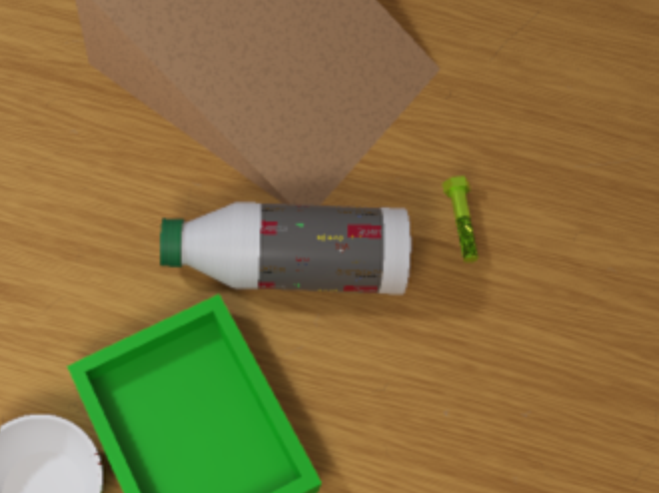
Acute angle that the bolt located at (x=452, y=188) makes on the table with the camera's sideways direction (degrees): 83
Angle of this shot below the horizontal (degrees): 65
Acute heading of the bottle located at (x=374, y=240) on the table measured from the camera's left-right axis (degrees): 0
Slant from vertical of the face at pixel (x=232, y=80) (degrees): 64
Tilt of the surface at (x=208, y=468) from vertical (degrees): 90
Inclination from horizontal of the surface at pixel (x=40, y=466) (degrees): 0
